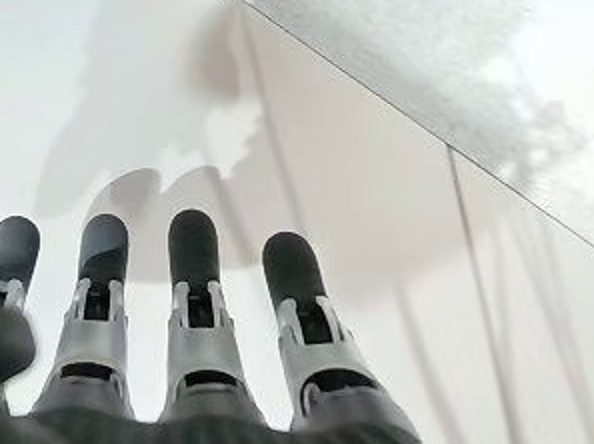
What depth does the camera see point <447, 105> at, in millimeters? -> 643mm
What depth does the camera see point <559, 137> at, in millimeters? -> 635mm
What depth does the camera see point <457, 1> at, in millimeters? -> 604mm
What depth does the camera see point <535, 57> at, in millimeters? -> 612mm
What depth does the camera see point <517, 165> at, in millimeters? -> 652mm
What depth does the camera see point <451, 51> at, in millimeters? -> 622mm
